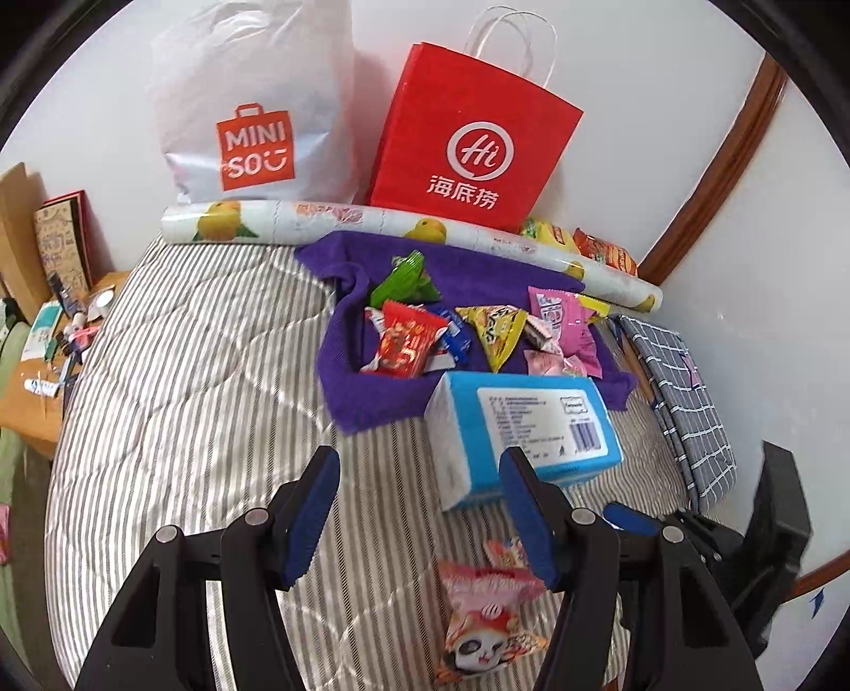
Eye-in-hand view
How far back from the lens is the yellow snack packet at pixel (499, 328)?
Approximately 29.9 cm.

